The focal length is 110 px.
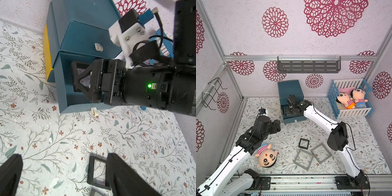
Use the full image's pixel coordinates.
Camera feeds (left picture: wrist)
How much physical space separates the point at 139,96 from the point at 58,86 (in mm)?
195

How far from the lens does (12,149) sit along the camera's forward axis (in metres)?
0.232

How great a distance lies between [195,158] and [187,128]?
0.133 meters

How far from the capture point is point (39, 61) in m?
0.376

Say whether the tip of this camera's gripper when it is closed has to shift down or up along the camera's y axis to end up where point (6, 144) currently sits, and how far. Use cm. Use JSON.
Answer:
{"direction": "down", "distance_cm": 6.2}

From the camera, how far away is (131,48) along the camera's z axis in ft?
0.710

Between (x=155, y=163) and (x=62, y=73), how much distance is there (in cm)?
50.1

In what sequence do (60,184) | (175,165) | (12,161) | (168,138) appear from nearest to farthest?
(12,161), (60,184), (175,165), (168,138)

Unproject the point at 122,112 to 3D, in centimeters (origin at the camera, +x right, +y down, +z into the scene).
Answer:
(9.6, 5.9, 52.3)

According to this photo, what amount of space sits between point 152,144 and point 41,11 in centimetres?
70.1

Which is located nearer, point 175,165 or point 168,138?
point 175,165

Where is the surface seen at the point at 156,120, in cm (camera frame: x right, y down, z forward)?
(27.5, 10.4, 64.6)

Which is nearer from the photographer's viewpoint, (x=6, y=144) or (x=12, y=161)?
(x=12, y=161)

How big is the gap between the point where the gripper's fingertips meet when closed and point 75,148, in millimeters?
266

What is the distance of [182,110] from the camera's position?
6.53 inches

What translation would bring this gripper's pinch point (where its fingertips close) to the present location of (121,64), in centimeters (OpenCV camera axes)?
(6.0, -9.9, 10.0)

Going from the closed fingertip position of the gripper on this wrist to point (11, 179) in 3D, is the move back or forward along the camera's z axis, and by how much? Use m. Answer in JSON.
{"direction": "back", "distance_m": 0.029}

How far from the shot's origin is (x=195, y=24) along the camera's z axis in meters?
0.139

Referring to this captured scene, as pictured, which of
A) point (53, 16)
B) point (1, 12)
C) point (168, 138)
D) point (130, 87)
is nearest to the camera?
point (130, 87)

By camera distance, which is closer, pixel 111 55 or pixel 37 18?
pixel 111 55

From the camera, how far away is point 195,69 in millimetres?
160

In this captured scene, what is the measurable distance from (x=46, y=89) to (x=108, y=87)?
253 mm

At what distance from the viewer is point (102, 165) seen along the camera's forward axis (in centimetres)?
36.9

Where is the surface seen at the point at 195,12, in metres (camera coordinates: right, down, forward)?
(0.090, -0.078, 0.137)

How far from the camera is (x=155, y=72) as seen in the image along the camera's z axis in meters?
0.181

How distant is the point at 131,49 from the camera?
21.6 cm

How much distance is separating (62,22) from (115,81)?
198mm
